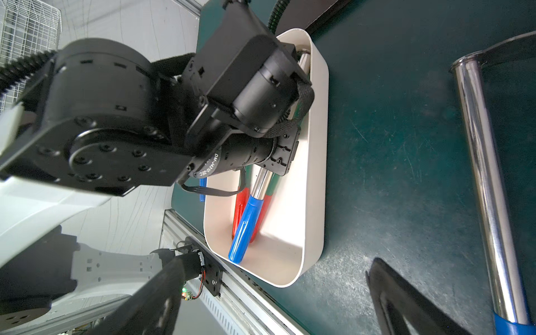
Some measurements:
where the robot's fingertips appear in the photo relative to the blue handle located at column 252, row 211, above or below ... Below.
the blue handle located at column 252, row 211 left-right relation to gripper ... Left.
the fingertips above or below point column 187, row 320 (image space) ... Above.
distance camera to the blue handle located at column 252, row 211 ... 13 inches.
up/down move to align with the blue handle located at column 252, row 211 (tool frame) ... Down by 5 inches.
